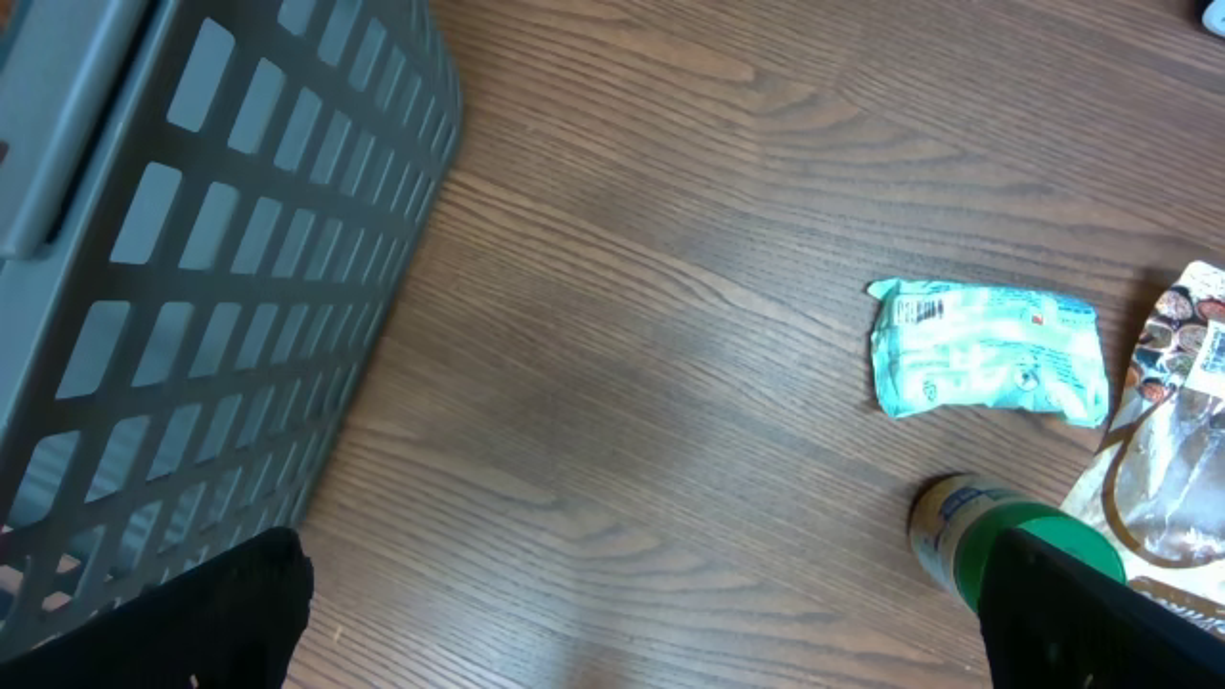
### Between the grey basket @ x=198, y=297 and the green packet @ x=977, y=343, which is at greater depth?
the green packet

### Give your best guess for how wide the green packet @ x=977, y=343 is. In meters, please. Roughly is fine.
0.06 m

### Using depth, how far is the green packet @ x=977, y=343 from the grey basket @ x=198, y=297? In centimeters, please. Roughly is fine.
36 cm

